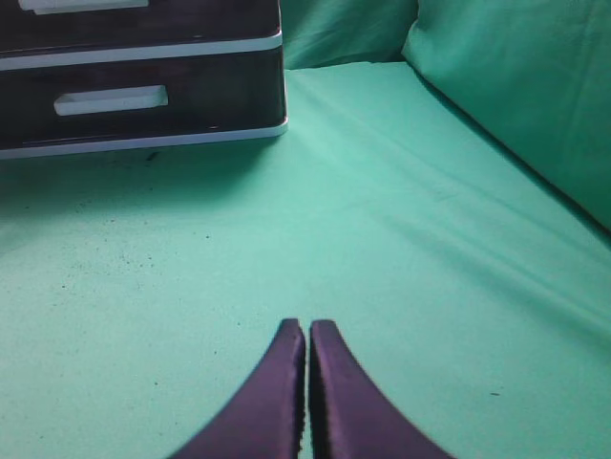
Input: Please tell me the depth of pixel (x=210, y=142) as seen from the camera. Measure in centimeters.
Output: Depth: 48.2 cm.
Input: Looking at this photo, what's the depth of pixel (x=405, y=346) in centimeters?
Output: Maybe 26.9 cm.
Input: I'd like to know the distance between pixel (x=90, y=194) and pixel (x=475, y=411). Measure in centimeters.
Output: Just about 35.1 cm.
Input: How far into the scene is pixel (x=491, y=52), counting from the camera in centimeters?
Output: Roughly 44.7 cm.
Input: For pixel (x=475, y=411) and pixel (x=570, y=252), whose distance to the camera is larger?
Output: Pixel (x=570, y=252) is the farther one.
Input: From pixel (x=405, y=346), how far is pixel (x=210, y=142) in centimeters?
Output: Roughly 30.2 cm.
Input: Say whether pixel (x=430, y=399) is located less than 45 cm from the camera that shot this.
Output: Yes
